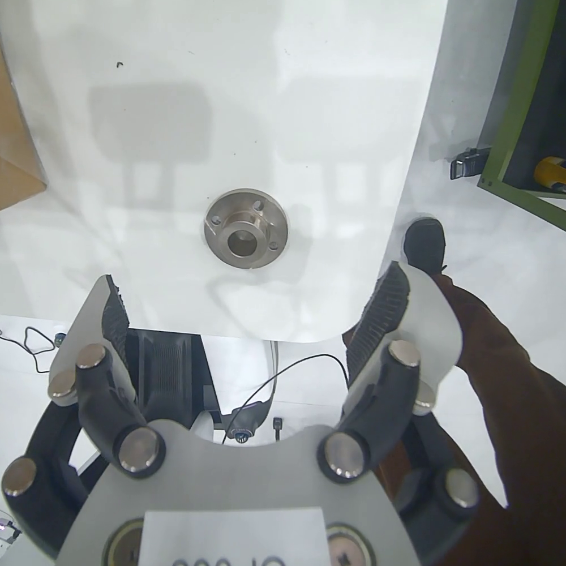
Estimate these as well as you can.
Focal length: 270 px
Of the silvery flange @ (244, 236) and the white table @ (235, 61), the shallower in depth is the white table.
The width across the silvery flange @ (244, 236) works out to 5.6 centimeters.
